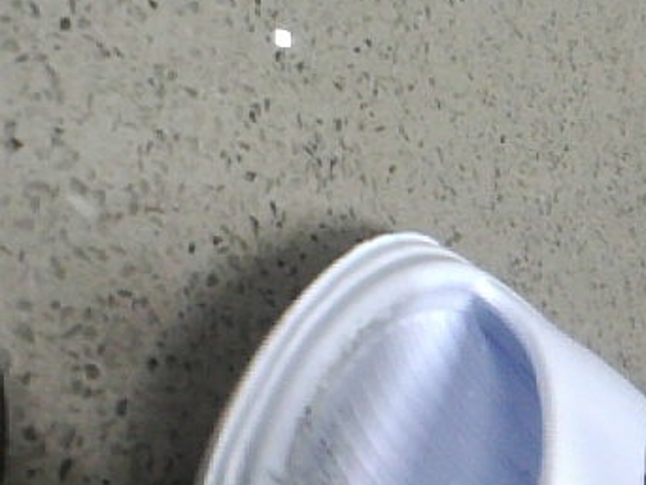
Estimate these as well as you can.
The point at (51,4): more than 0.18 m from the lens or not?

nope

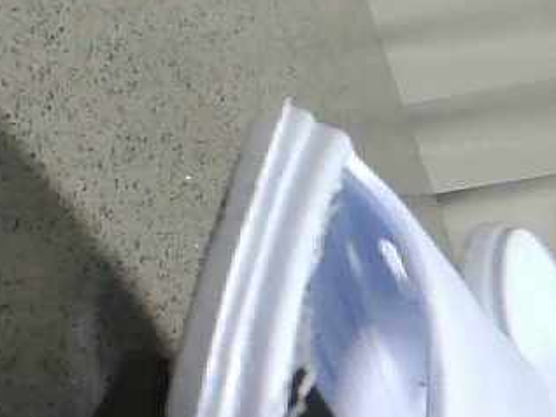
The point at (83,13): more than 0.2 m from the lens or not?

yep

